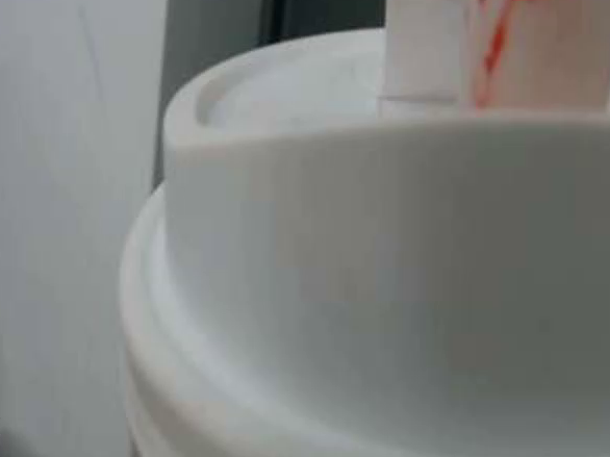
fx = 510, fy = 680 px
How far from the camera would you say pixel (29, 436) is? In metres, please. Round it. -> Estimated at 0.86 m.
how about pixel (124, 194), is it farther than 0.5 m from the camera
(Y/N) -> Y
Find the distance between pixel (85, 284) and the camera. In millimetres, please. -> Pixel (85, 284) sits about 788 mm away.
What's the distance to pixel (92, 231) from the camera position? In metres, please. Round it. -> Close to 0.78 m.
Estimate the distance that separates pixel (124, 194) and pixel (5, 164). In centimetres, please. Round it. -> Roughly 24 cm in a straight line.
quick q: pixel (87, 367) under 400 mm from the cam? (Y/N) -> N
